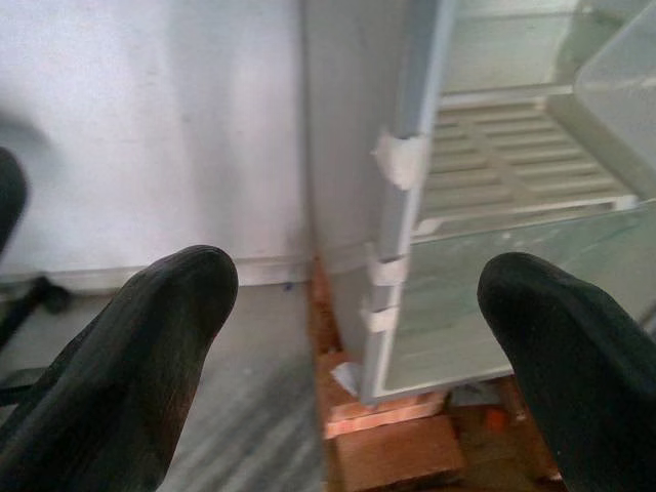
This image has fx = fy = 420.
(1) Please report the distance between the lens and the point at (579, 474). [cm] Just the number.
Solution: 6.9
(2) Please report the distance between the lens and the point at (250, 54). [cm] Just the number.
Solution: 66.8
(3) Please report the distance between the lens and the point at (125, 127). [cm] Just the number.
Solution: 72.8
